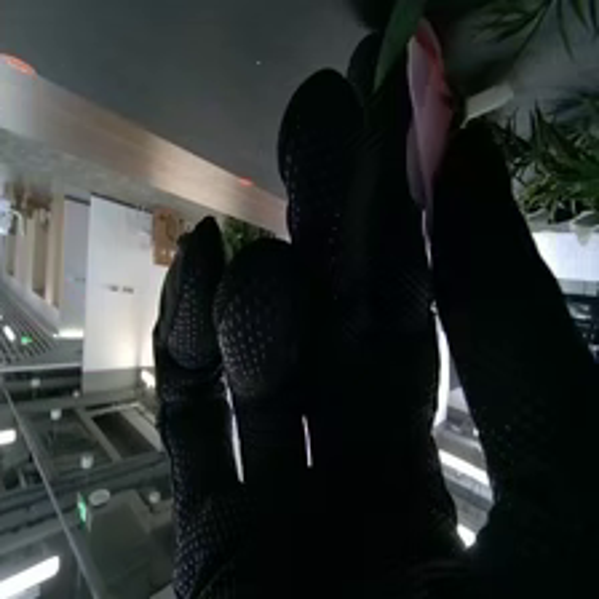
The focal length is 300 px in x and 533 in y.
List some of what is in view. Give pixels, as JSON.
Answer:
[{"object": "pink flower", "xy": [429, 113]}]

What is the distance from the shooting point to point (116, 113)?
17.6 centimetres

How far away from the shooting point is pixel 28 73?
0.485ft

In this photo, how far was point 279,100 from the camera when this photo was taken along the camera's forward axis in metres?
0.150
